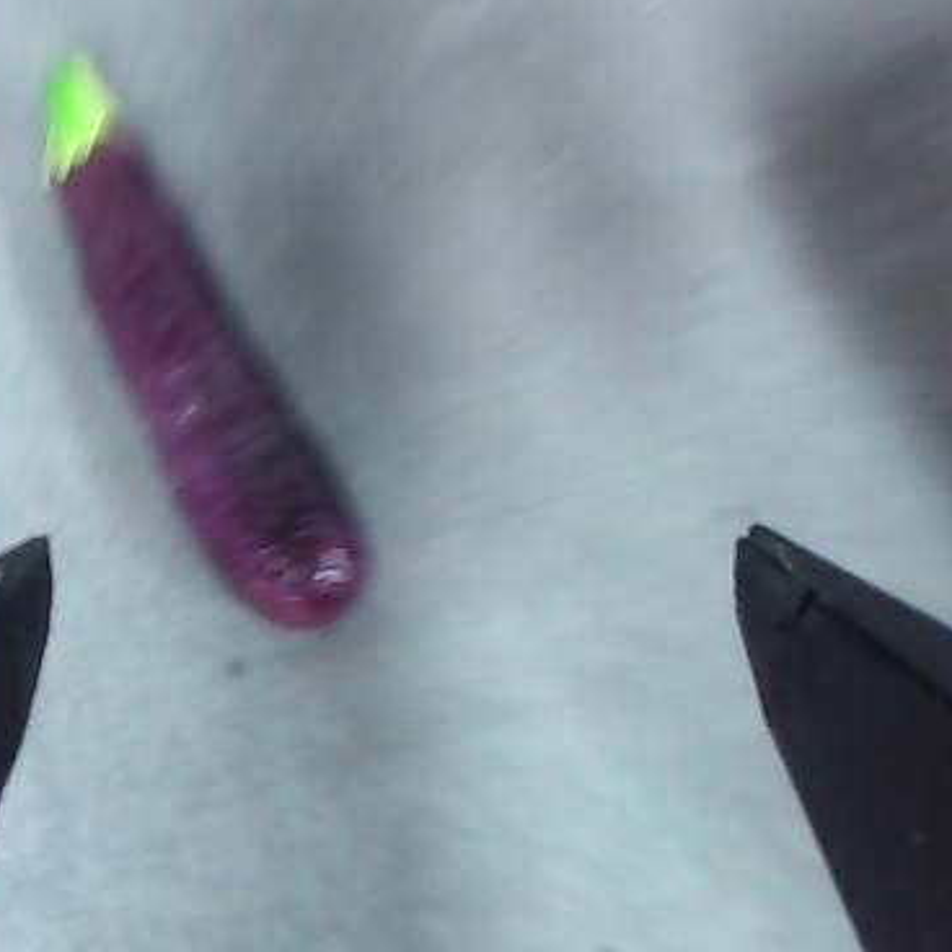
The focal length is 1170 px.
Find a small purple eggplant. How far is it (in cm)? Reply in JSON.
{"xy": [208, 397], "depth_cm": 30.5}
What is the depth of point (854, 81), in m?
0.35
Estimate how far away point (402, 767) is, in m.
0.32
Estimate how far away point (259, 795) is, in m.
0.32
